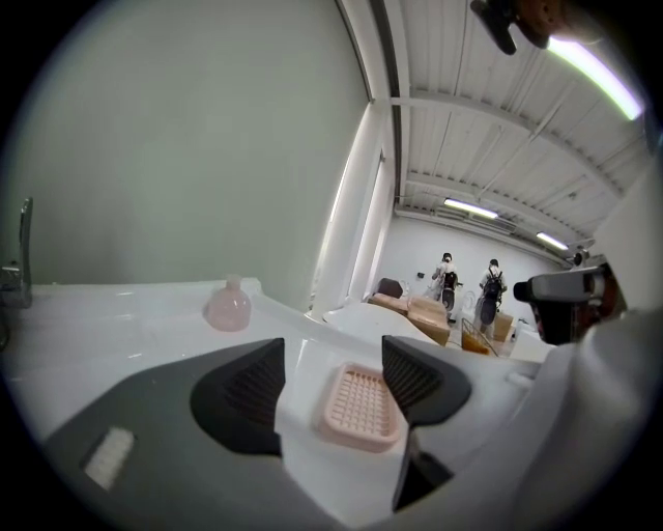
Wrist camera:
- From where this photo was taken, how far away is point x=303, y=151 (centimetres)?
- 60.8 centimeters.
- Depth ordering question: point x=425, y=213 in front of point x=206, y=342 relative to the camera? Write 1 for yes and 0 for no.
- 0
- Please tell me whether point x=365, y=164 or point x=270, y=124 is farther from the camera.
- Point x=365, y=164.
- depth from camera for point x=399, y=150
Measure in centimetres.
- 188.8 centimeters.
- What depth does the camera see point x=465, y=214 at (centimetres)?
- 281.1 centimeters.
